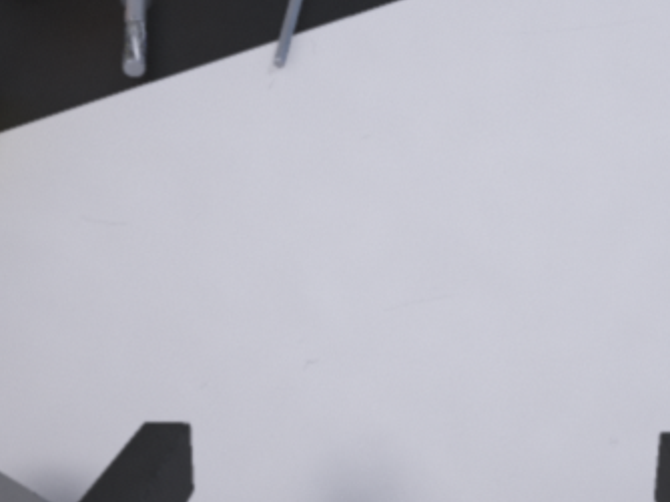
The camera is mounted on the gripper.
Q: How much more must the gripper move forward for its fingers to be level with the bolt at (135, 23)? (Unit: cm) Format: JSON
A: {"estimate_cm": 14.9}
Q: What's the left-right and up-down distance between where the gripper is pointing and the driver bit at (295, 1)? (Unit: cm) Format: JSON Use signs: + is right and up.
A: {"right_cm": -3.8, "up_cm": 6.6}
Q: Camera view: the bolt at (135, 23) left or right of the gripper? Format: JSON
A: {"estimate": "left"}
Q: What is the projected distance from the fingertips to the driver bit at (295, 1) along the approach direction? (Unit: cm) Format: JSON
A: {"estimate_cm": 14.5}
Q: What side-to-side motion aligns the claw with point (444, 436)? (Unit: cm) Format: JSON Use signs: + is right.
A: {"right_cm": 0.3}
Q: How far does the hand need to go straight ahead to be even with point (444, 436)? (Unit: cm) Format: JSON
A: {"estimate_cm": 3.2}
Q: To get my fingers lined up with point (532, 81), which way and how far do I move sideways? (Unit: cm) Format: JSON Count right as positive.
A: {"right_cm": 2.5}
